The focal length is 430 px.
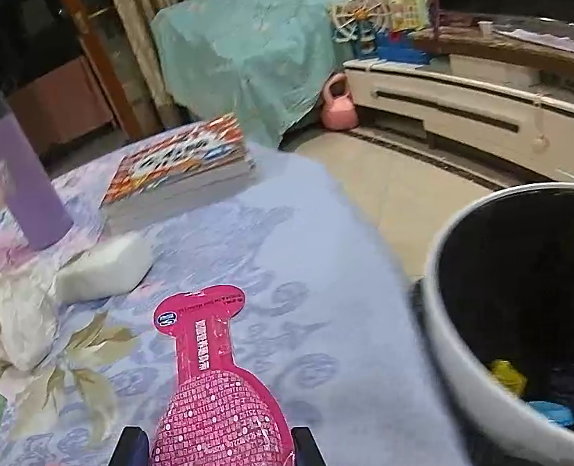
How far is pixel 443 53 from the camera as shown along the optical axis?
1.361 meters

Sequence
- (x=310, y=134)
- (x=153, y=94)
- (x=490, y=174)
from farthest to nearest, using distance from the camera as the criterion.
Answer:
(x=153, y=94) > (x=310, y=134) > (x=490, y=174)

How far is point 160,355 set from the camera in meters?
0.239

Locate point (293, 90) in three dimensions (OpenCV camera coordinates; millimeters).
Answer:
(48, -646, 1867)

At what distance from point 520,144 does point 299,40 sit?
3.571 ft

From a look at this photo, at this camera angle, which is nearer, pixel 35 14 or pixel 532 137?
pixel 532 137

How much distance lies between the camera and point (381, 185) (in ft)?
4.901

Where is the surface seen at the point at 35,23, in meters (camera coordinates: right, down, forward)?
(-1.920, -1.879, 2.818)

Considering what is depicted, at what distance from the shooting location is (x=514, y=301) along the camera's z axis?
0.908 feet

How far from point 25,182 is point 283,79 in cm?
157.3

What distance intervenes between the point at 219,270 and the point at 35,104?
150.48 inches

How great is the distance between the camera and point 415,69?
1.503m

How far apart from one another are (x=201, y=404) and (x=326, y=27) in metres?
2.001

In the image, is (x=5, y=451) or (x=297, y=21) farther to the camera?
(x=297, y=21)

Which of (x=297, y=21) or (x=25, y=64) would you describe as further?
(x=25, y=64)

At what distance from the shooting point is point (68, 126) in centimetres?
344.2

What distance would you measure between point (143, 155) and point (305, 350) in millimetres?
407

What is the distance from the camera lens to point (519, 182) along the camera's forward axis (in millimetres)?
1272

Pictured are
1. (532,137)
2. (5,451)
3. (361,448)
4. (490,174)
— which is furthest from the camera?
(490,174)

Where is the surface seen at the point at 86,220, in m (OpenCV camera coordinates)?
(-0.240, -0.023, 0.482)

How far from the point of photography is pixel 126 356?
245mm

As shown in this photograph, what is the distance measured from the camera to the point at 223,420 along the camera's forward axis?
104mm

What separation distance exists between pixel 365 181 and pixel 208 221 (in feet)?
4.013
